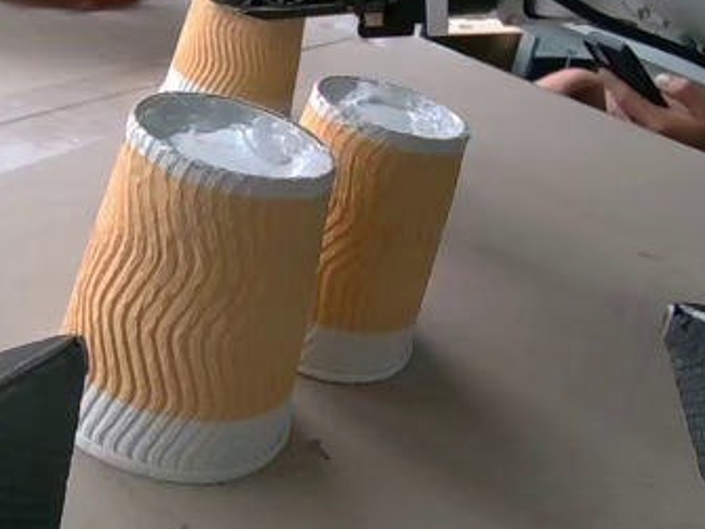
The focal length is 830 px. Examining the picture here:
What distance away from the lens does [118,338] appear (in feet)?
0.666

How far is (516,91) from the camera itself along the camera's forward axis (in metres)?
0.705

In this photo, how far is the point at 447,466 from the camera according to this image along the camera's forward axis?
256 mm

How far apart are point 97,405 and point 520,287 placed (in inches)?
8.59

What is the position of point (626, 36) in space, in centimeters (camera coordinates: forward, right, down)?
(36.9, 11.7, -9.7)

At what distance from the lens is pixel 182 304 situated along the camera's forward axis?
19.7 centimetres

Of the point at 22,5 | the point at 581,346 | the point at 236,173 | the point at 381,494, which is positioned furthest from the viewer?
the point at 22,5

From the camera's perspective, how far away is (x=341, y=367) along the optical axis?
27.5 cm

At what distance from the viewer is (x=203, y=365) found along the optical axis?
0.662ft

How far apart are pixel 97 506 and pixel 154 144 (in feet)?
0.296

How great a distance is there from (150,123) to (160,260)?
33 millimetres

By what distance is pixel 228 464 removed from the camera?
0.219 m

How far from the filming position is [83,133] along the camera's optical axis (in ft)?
1.239

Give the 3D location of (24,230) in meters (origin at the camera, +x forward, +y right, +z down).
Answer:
(0.298, -0.120, -0.012)

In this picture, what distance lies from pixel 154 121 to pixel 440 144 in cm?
9.2

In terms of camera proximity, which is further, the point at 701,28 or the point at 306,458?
the point at 701,28

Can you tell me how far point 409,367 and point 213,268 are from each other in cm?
12.0

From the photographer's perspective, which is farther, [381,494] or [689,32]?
[689,32]

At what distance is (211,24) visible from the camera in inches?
15.32

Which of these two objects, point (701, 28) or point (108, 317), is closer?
point (108, 317)

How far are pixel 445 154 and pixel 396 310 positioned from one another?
53 millimetres

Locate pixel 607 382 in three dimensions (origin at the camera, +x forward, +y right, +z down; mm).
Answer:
(326, 98, 46)

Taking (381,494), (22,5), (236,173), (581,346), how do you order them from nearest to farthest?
(236,173) → (381,494) → (581,346) → (22,5)
